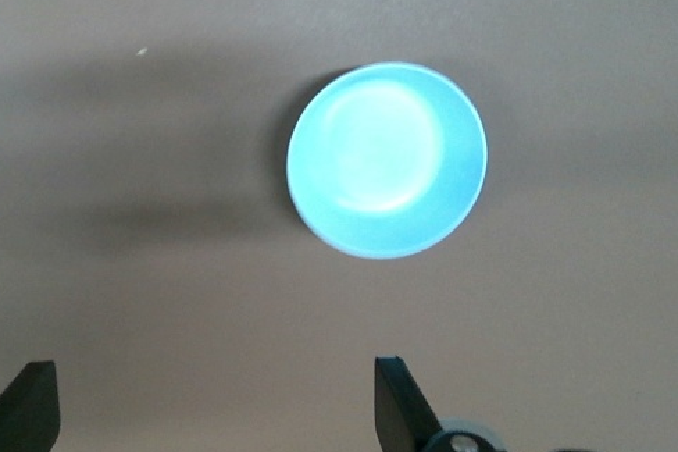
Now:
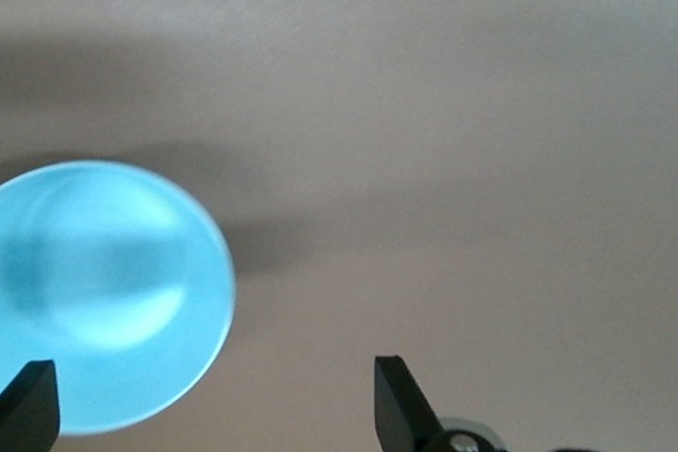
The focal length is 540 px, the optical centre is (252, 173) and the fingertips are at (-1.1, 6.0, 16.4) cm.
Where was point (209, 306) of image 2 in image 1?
[458, 181]
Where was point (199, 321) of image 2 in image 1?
[449, 194]
